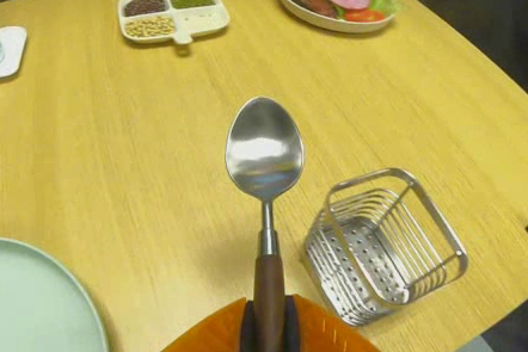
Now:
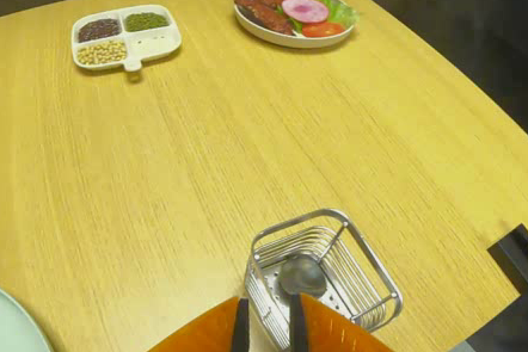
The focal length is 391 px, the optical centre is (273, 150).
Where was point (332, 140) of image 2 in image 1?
[379, 118]
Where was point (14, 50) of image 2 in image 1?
[59, 22]
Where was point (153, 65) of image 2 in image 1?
[202, 40]
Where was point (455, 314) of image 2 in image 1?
[498, 288]
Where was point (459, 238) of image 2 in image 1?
[499, 215]
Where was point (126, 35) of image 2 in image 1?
[173, 11]
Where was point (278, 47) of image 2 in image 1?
[323, 30]
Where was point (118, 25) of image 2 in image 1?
[165, 3]
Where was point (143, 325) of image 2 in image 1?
[197, 290]
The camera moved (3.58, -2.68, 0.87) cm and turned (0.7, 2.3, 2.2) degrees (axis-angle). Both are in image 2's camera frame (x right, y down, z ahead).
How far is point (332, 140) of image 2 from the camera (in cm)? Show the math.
Match in image 1: (379, 118)
Lens distortion: too large to triangulate
Depth ≈ 42.5 cm
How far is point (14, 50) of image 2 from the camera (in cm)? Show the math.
Match in image 1: (59, 22)
Lens distortion: too large to triangulate
Depth ≈ 48.7 cm
